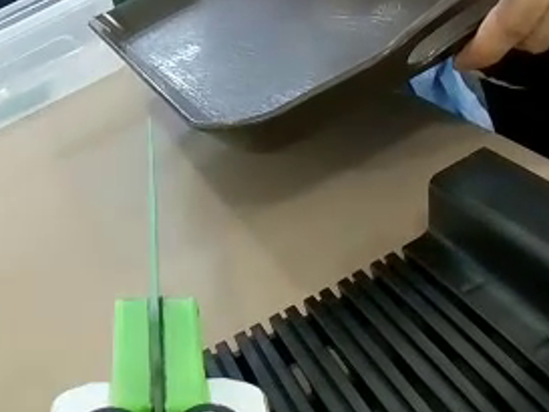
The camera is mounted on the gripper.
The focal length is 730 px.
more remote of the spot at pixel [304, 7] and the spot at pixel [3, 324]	the spot at pixel [304, 7]
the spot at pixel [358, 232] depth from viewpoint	36 cm
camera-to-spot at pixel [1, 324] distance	40 cm
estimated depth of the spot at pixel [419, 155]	40 cm
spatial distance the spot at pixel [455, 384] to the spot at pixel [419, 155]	19 cm
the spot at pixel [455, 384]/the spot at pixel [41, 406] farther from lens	the spot at pixel [41, 406]
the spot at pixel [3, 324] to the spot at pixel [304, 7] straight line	30 cm
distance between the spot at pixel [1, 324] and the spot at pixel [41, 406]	10 cm
